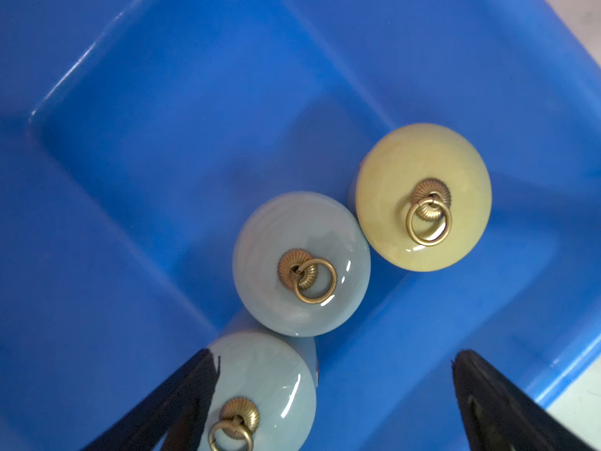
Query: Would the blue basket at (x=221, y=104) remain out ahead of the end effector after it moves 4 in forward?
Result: Yes.
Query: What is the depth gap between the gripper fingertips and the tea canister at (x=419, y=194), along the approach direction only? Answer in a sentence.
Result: The forward offset of the tea canister at (x=419, y=194) from the gripper's fingertips along the tool axis is 6.4 cm.
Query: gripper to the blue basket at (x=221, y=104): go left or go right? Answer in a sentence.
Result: With the gripper as reference, the blue basket at (x=221, y=104) sits to the left.
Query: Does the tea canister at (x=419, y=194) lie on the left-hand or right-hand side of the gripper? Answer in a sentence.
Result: To grasp the tea canister at (x=419, y=194), the jaws have to slide right.
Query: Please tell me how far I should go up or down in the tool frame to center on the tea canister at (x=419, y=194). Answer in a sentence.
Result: The up/down offset of the tea canister at (x=419, y=194) from the tool axis, in the gripper's frame, is 3.9 cm up.
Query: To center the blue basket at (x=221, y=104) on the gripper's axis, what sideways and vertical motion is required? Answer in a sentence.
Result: The alignment correction needed for the blue basket at (x=221, y=104) in the gripper frame is 10.1 cm left and 7.4 cm up.
